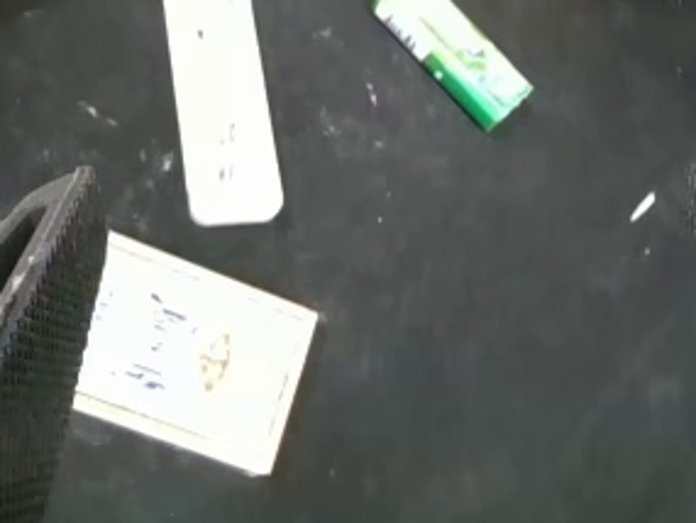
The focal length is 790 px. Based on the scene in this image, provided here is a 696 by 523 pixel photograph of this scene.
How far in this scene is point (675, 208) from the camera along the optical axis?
0.402 metres

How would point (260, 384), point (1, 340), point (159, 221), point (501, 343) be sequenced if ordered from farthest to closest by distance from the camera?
1. point (501, 343)
2. point (159, 221)
3. point (260, 384)
4. point (1, 340)

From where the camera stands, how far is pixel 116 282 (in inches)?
10.89

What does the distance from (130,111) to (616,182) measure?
23.6 cm

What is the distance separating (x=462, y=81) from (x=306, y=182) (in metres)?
0.090

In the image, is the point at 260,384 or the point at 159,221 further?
the point at 159,221

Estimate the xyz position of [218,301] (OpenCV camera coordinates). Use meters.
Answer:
(-0.047, 0.014, 0.287)

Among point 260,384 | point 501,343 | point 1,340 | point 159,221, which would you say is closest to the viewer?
point 1,340

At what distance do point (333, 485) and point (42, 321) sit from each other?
8.67 inches

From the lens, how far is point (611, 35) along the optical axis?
1.384ft

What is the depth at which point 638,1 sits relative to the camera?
43.6 cm

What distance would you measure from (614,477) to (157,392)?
0.651 ft

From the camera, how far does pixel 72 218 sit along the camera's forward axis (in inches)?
4.11

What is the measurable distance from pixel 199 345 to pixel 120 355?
0.027 metres

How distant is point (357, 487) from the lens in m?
0.303

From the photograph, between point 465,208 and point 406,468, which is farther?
point 465,208

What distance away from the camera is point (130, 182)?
30.6cm

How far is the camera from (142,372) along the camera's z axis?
0.271m

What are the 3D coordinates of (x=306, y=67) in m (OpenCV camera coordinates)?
(-0.019, -0.087, 0.349)

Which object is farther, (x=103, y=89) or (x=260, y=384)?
(x=103, y=89)

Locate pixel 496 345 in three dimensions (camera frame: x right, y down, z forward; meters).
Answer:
(0.063, 0.036, 0.342)

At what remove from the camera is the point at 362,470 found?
306 mm

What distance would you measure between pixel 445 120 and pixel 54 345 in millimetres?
290
